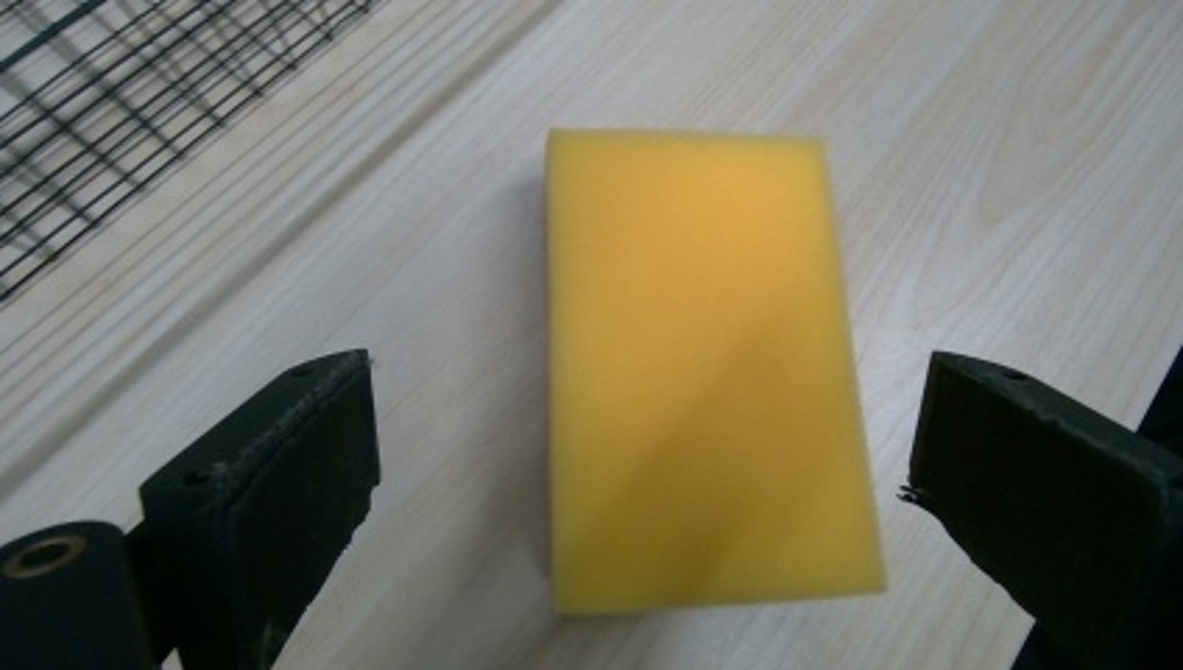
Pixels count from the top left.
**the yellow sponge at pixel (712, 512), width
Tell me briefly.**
Just about 68 mm.

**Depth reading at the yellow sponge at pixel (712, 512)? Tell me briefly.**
Roughly 129 mm from the viewpoint.

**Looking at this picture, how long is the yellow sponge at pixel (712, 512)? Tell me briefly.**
About 106 mm.

